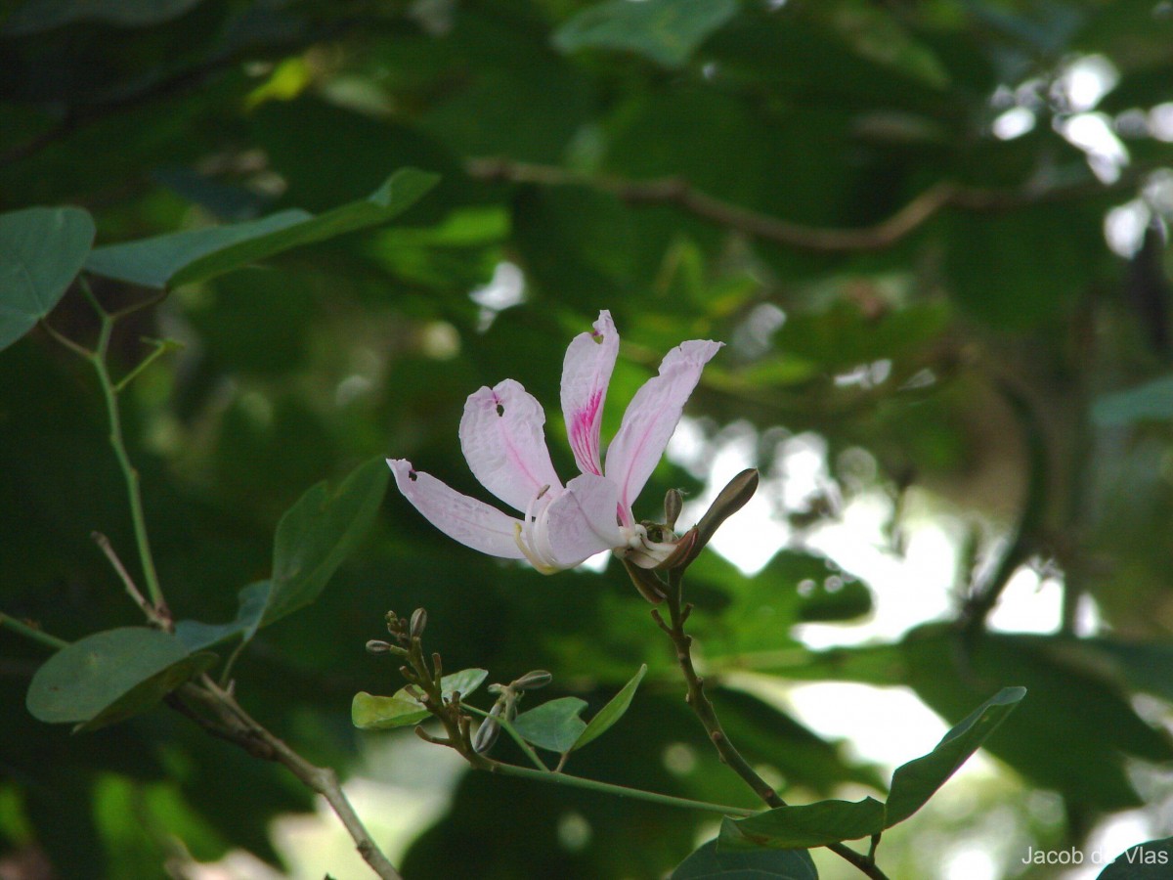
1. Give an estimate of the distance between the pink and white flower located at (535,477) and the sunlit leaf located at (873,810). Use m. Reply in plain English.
Straight line: 0.105 meters.
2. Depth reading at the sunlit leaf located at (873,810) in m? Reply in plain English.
The depth is 0.365 meters.
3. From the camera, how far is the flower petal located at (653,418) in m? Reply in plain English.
0.373 meters, roughly.
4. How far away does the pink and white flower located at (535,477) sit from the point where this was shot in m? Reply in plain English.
Estimated at 0.395 meters.
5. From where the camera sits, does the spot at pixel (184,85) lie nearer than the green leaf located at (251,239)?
no
